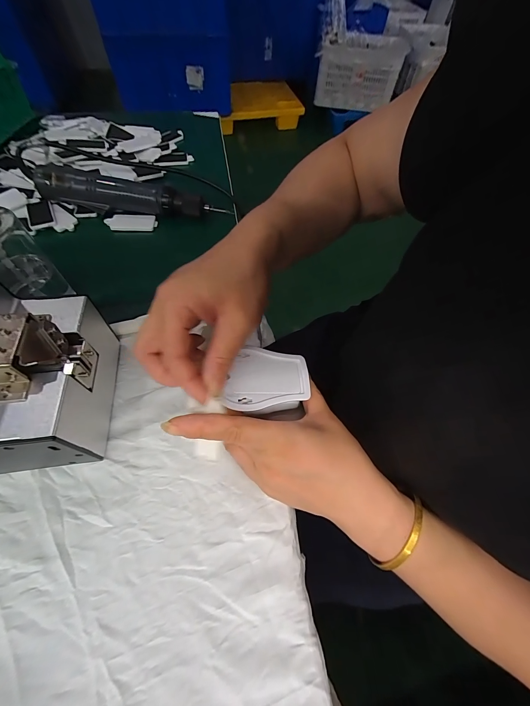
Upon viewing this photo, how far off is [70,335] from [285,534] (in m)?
0.239

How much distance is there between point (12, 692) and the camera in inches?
7.15

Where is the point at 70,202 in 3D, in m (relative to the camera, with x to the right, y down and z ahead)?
(-0.280, -0.217, 0.408)

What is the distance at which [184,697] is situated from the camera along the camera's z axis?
7.27 inches

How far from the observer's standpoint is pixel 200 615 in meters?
0.205

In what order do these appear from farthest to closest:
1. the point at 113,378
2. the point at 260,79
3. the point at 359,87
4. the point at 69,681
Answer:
the point at 260,79, the point at 359,87, the point at 113,378, the point at 69,681

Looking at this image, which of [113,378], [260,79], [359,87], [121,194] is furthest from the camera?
[260,79]

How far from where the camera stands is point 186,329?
0.619ft

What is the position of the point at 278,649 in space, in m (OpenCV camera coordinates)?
(0.010, 0.207, 0.198)

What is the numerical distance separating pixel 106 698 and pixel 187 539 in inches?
3.68

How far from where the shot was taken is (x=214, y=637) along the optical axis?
0.200m

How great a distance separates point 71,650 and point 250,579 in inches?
4.96

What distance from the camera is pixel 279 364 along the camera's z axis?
260 mm

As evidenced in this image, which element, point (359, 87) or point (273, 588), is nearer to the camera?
point (273, 588)

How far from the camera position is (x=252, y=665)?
19.3 cm

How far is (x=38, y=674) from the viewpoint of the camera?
0.186m

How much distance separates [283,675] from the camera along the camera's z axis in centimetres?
19.2

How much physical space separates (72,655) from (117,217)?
18.33 inches

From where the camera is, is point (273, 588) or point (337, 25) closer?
point (273, 588)

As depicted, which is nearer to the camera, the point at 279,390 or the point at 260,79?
the point at 279,390

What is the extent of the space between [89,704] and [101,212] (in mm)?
502

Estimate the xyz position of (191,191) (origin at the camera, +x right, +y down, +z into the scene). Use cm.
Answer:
(-11.6, -25.6, 44.8)

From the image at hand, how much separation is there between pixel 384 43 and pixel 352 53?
0.768ft
